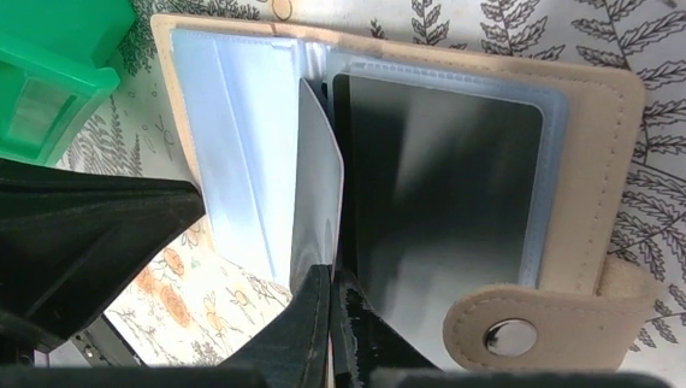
Prompt: Where along the depth axis is the surface at (x=501, y=92), counting from the camera?
Response: 11.2 cm

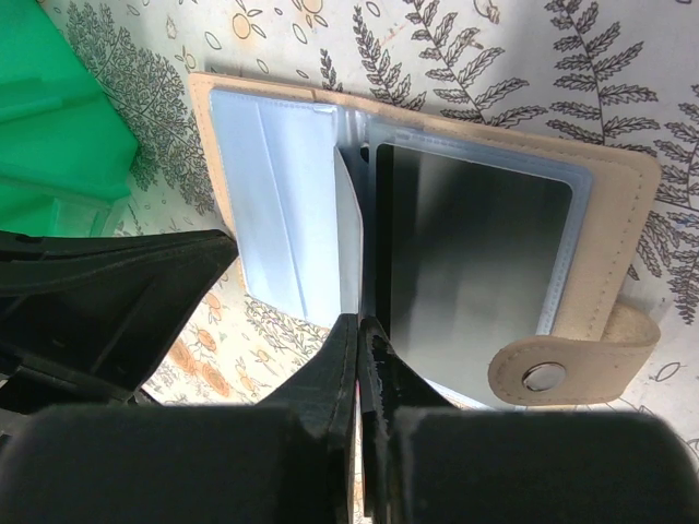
Prompt: Where along the depth axis is the surface at (x=459, y=96), counting from the camera?
Response: 12.5 cm

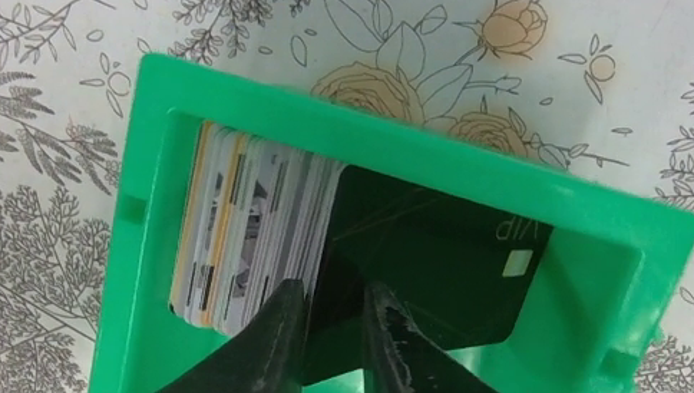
Prompt: Where along the depth axis is the surface at (x=420, y=50), counting from the camera?
Response: 19.6 cm

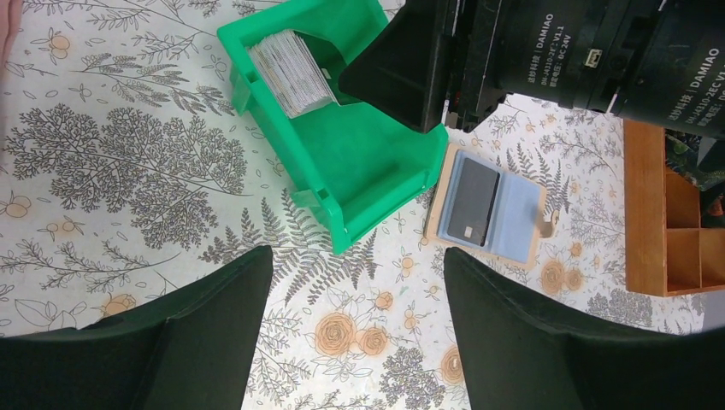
Prompt: Where along the depth axis is the surface at (x=183, y=240), counting from the camera?
Response: 28.6 cm

